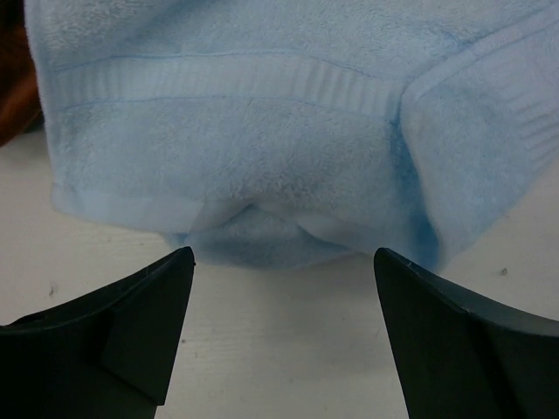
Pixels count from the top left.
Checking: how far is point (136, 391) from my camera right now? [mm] 94 millimetres
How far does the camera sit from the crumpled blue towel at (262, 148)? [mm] 156 millimetres
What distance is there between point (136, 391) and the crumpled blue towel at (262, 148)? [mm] 105 millimetres
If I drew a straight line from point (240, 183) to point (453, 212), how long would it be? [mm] 99 millimetres
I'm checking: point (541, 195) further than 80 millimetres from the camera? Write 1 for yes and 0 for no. 1
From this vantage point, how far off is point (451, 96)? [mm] 156 millimetres
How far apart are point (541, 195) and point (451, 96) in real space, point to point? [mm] 69 millimetres
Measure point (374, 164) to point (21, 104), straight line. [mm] 176 millimetres
